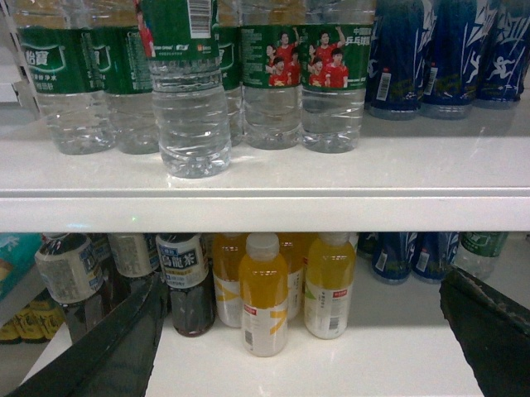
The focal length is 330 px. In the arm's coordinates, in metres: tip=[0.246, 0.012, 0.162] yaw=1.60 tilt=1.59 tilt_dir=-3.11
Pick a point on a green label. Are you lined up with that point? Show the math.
Green label: at (334, 50)
Where the gripper would land if lowered straight down: (294, 390)
Offset right in the image ~ 0.041 m
Offset up in the image ~ 0.242 m
Image right, in the arm's axes = (cos(yaw), sin(yaw)) = (cos(1.60), sin(1.60)) = (-0.029, 1.000)
Image up, in the arm's axes = (-sin(yaw), cos(yaw)) = (-1.000, -0.029)
Move = offset right * image right + offset up * image up = 0.041 * (-0.029, 1.000) + 0.242 * (-1.000, -0.029) = (-0.243, 0.034) m
Target = tip + move = (0.246, 0.012) + (-0.243, 0.034) = (0.003, 0.046) m
Distance to move = sqrt((-0.243)**2 + 0.034**2) = 0.245 m
Lined up (within 0.02 m)? 0.245 >= 0.02, so no
